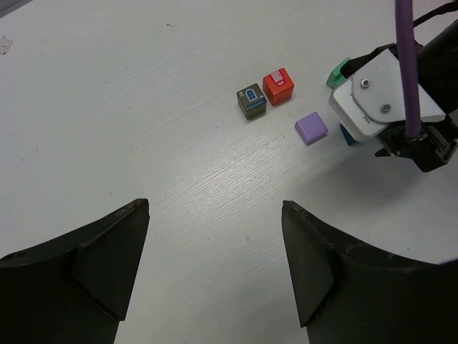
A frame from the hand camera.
**Question:** Would you need to add to the purple block at [312, 129]'s x-coordinate to reach the centre's x?
**Answer:** no

**Question:** For the purple block at [312, 129] to switch to the other side of the gripper, must it move right or left in the camera's view?
**Answer:** left

